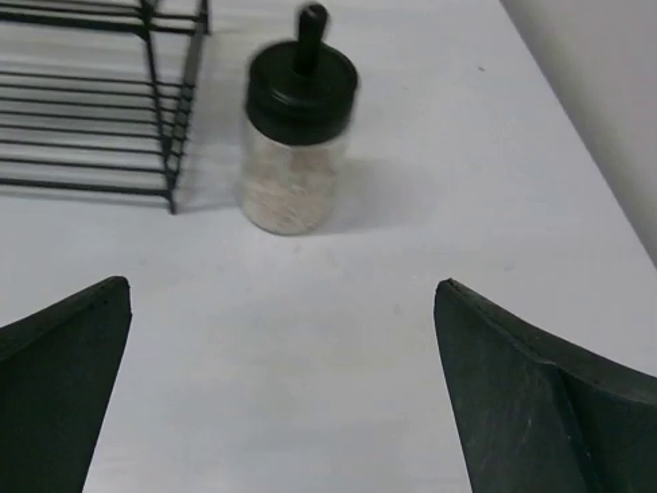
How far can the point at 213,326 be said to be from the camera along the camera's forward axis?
12.08 inches

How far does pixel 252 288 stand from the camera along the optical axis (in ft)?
1.063

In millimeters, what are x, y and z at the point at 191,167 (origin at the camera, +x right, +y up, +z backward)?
(-97, 56, -367)

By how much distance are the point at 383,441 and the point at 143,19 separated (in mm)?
242

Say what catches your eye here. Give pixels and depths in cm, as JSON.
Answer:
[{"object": "black-cap bottle", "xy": [295, 154], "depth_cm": 28.6}]

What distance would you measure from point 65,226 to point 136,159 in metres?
0.068

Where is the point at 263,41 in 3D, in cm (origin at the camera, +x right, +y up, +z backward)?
(-5.7, 18.0, -45.3)

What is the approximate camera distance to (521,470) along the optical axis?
0.094 m

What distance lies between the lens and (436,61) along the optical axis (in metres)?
0.471

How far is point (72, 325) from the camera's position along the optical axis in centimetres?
11.1

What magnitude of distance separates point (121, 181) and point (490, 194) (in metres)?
0.264

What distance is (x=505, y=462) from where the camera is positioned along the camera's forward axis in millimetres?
101

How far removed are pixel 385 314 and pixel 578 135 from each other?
0.814 ft

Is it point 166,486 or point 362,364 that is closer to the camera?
point 166,486

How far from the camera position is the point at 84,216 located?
332mm

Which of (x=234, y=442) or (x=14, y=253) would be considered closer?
(x=234, y=442)

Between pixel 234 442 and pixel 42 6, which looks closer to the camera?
pixel 234 442

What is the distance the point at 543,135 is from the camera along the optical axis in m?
0.438
